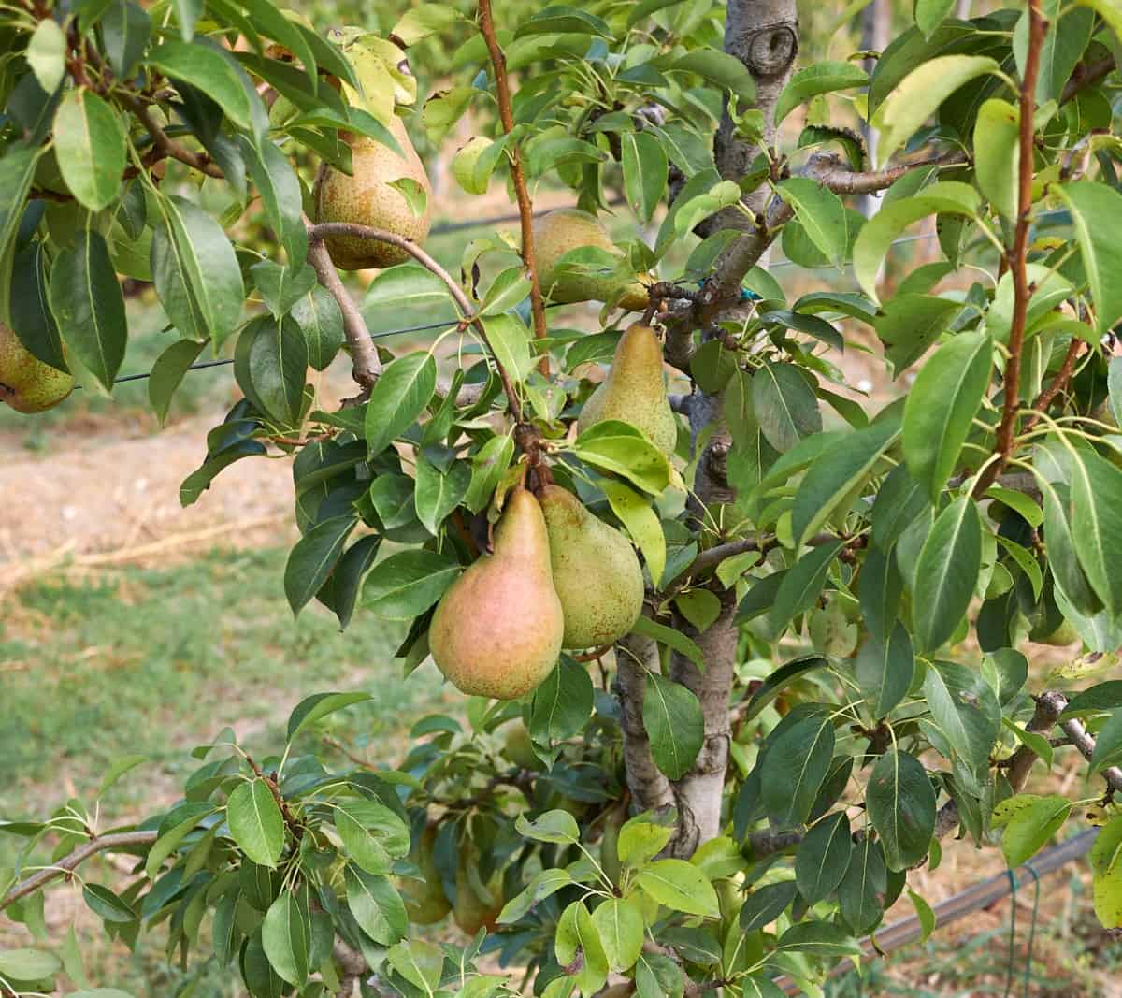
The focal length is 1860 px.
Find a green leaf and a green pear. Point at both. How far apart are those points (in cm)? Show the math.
Green leaf: at (946, 409), depth: about 81.6 cm
Green pear: at (503, 611), depth: about 97.4 cm
Difference across the image: about 22.2 cm
Depth difference = 97.4 - 81.6 = 15.8 cm
Total distance = sqrt(difference across the image^2 + depth difference^2) = sqrt(22.2^2 + 15.8^2) = 27.2 cm
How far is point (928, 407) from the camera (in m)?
0.817
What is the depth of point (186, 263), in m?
0.893
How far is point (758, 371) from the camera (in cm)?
113.1
